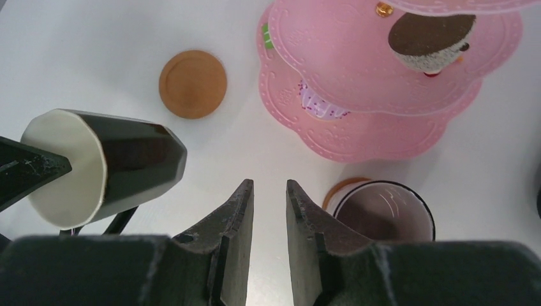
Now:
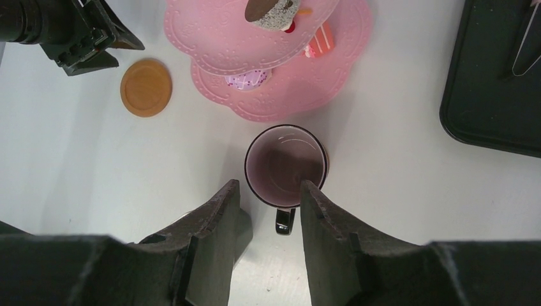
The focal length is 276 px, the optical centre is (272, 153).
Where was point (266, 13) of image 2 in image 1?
[436, 51]
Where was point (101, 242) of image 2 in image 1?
on the gripper
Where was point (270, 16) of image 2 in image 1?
[437, 56]
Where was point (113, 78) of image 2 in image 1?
[153, 60]
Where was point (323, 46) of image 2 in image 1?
hidden
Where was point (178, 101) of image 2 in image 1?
[231, 110]
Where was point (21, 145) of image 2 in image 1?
[8, 112]
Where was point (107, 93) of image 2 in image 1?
[140, 77]
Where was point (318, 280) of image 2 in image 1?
on the gripper
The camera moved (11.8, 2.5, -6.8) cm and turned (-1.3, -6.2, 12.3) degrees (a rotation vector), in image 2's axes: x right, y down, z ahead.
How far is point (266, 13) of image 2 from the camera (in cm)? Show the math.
Match in image 1: (436, 51)
Lens distortion: small
With the camera's turn undone = (436, 51) rotated by (1.3, 6.2, -12.3) degrees = (452, -2)
Disparity in x = 452 − 266 = 186 px
Pixels from centre = 452 − 272 = 180 px
Depth = (focal length × move right − pixels from centre × move ahead) / disparity = (276 × 11.8 − 180 × (-6.8)) / 186 = (3256.8 − (-1224)) / 186 = 4480.8 / 186 = 24.1 cm
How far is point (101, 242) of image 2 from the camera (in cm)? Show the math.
Match in image 1: it moves with the camera, so can't triangulate
Estimated depth ≈ 3.3 cm
